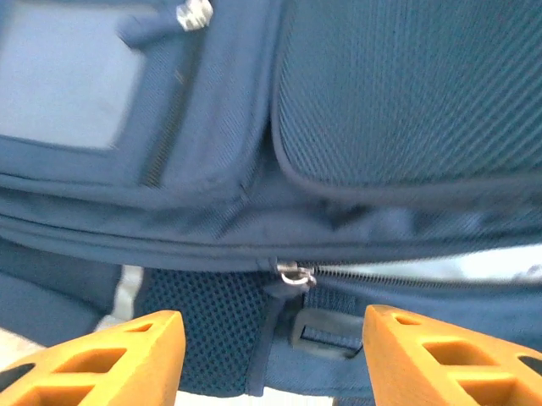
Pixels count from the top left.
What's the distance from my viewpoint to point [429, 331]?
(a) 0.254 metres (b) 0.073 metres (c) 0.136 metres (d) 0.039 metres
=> b
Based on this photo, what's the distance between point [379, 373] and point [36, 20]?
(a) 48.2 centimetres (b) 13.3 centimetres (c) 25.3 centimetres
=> c
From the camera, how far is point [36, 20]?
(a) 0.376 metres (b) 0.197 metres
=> b
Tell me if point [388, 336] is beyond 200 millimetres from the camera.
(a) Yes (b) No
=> b
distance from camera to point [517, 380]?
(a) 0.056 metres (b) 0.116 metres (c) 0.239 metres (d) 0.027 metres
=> a
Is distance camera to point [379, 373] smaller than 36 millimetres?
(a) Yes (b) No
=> b
